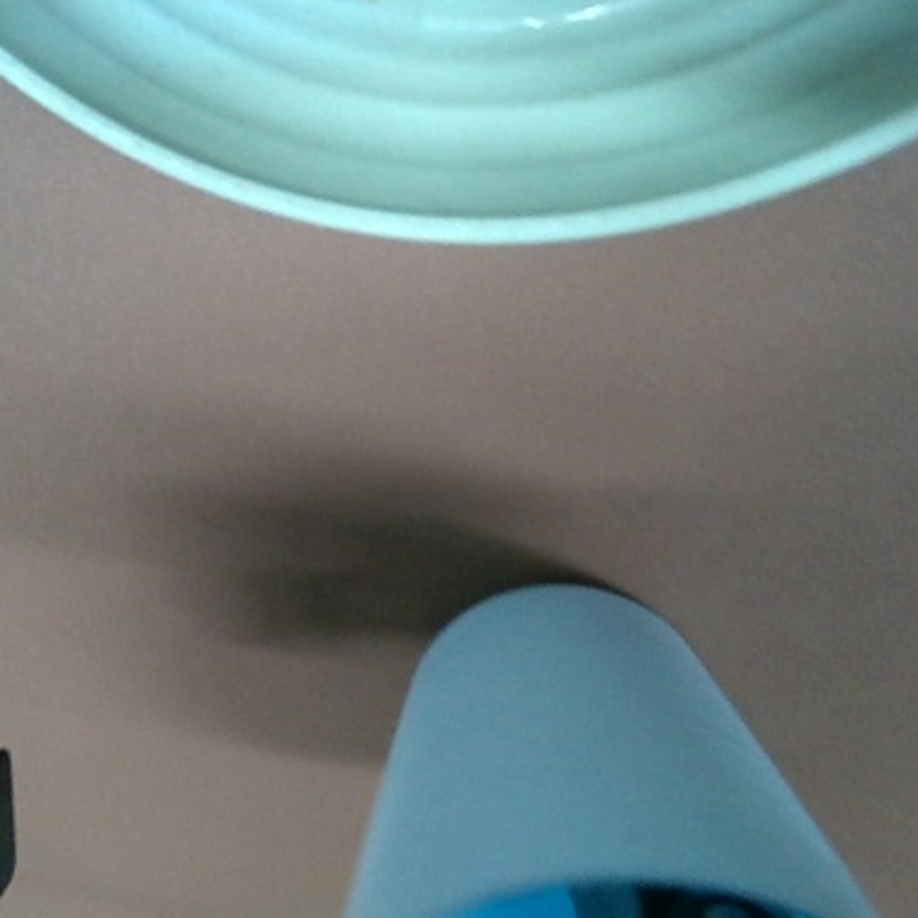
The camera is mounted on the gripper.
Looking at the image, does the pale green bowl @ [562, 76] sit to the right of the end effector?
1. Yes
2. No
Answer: 1
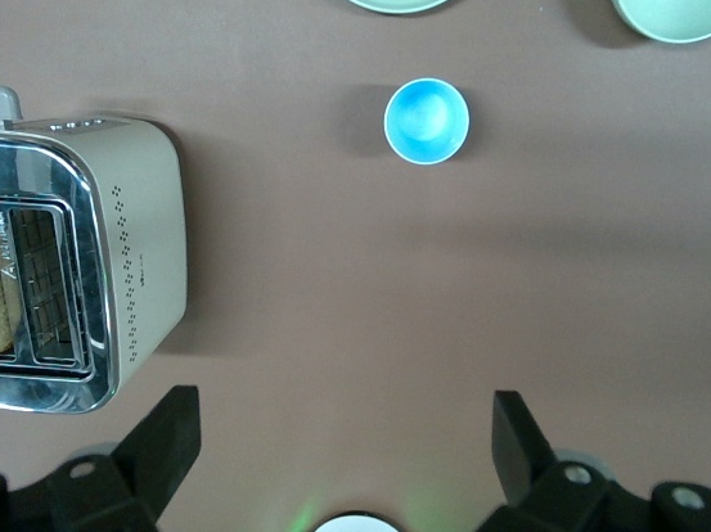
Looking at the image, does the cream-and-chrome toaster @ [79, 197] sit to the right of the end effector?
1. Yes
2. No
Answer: 2
